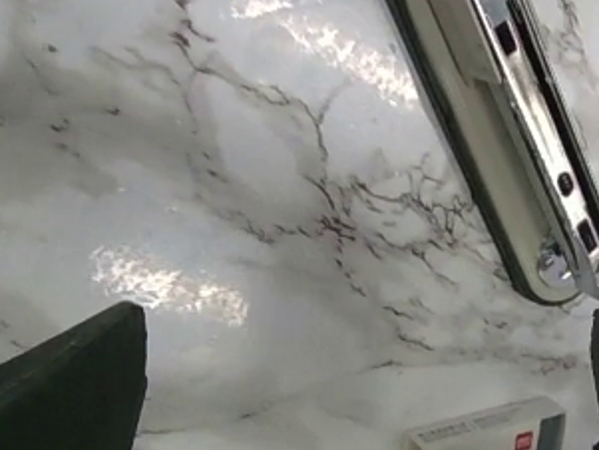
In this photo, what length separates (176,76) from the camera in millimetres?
222

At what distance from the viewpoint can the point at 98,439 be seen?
0.129 metres

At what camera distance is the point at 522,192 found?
26.5 cm

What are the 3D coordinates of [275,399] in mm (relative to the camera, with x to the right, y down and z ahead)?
(-7, 59, 268)

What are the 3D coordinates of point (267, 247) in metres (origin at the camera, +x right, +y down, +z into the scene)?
(-0.009, 0.007, 0.249)

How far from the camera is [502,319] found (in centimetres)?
29.7

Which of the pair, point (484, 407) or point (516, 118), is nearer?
point (516, 118)

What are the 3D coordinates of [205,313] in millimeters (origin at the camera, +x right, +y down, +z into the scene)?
(-28, 28, 249)

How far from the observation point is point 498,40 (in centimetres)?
22.4

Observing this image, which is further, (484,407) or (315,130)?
(484,407)

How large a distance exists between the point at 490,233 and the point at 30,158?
0.155 metres

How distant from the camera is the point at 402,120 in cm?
25.3

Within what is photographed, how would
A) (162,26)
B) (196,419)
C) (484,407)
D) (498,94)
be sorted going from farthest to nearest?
(484,407)
(196,419)
(498,94)
(162,26)

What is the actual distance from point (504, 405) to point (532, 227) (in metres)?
0.082

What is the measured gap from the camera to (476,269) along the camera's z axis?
28.4 cm

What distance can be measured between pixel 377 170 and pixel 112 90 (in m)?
0.086

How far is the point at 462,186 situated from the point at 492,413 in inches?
3.88

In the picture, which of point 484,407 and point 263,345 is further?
point 484,407

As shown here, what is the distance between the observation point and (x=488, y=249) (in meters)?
0.283

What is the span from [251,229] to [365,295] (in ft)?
0.163

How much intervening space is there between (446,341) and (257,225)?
0.091m

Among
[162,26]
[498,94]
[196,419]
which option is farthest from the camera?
[196,419]

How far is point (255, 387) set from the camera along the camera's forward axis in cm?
26.4
